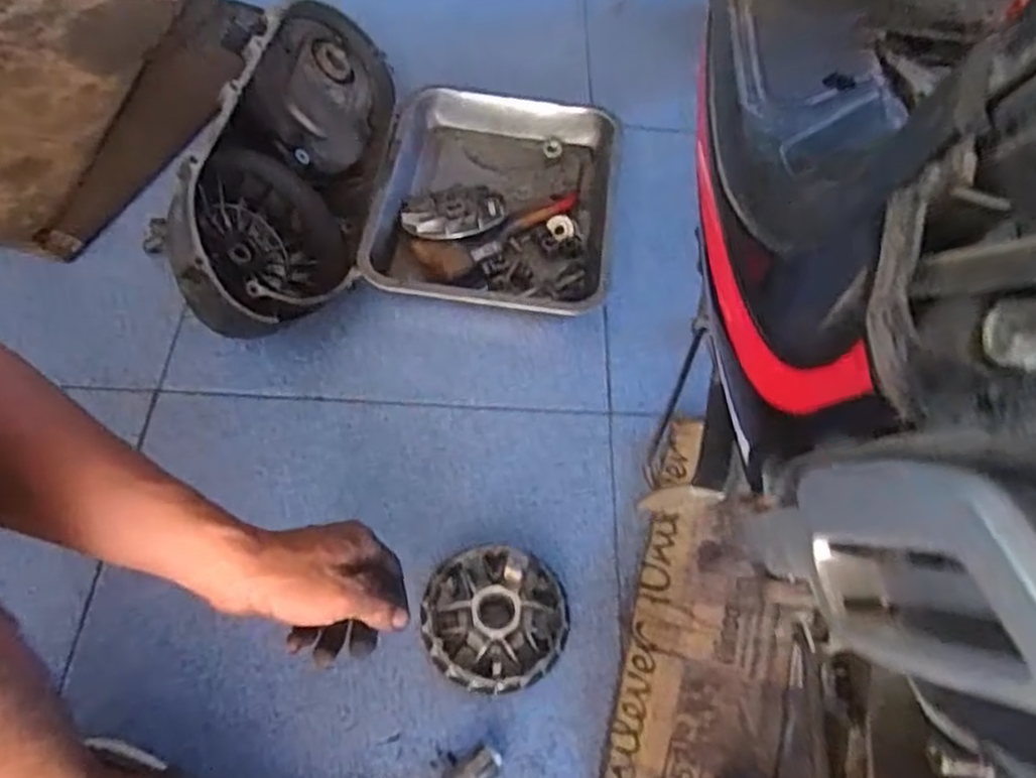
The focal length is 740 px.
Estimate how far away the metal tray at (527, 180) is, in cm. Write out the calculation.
Edges: (369, 213), (609, 244)
Real size ~ 25.1 cm
Apparent size = sqrt((609 - 369)**2 + (244 - 213)**2) = 242 px
Distance from the camera = focal length * real size / apparent size = 740 * 25.1 / 242 = 76.8 cm
